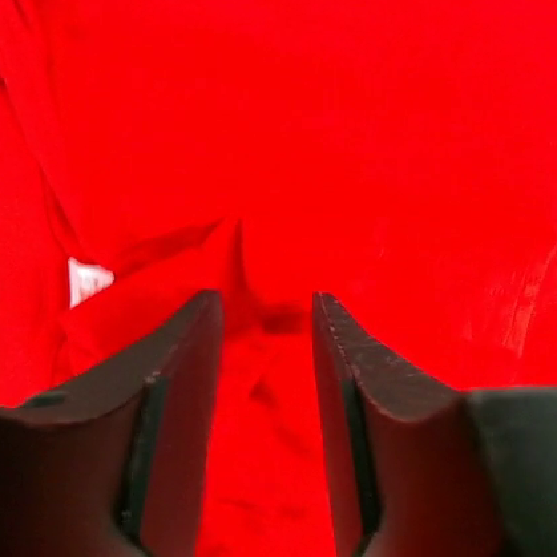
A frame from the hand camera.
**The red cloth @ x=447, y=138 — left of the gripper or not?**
No.

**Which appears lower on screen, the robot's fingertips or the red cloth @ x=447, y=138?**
The robot's fingertips.

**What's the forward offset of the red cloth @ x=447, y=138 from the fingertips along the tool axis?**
~50 mm.

